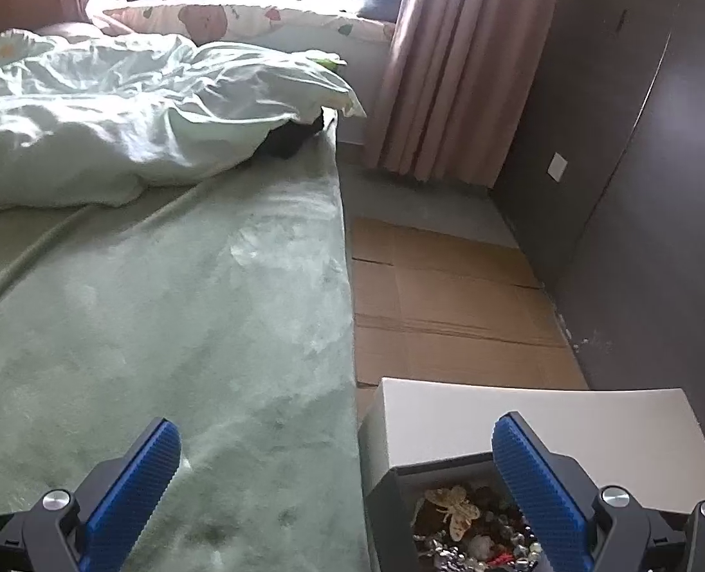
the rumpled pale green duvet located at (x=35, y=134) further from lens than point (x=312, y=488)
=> yes
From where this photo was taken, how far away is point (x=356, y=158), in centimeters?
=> Its depth is about 166.7 centimeters.
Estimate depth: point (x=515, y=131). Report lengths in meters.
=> Approximately 1.498 meters.
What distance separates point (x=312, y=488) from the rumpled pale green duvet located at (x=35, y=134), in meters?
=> ~0.539 meters
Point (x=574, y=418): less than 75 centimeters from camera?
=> yes
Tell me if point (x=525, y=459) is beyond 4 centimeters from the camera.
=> yes
